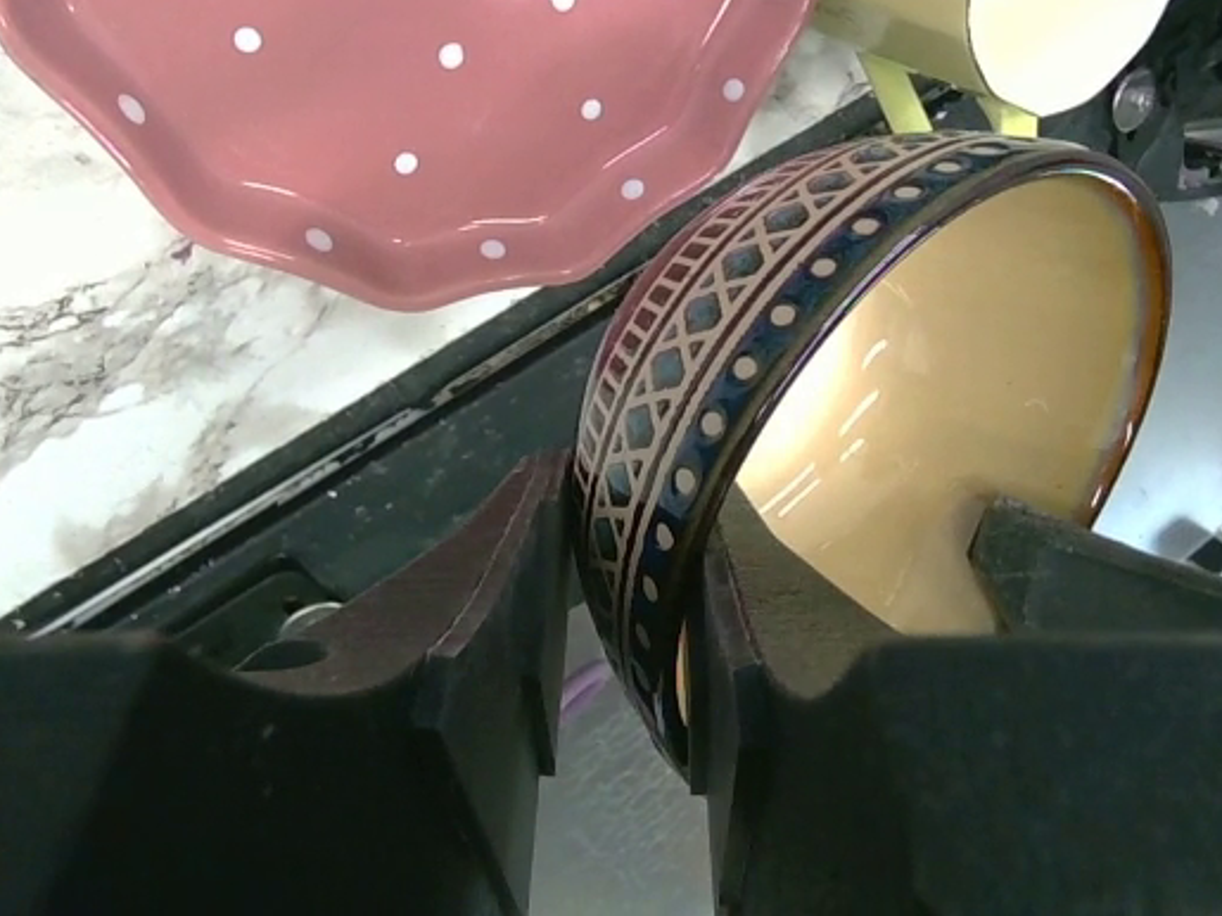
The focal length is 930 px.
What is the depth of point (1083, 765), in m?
0.031
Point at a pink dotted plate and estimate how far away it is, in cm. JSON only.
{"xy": [411, 41], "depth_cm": 22.4}
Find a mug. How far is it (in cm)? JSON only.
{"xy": [907, 331], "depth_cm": 17.8}
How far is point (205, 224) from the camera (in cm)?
20.6
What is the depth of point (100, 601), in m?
0.305
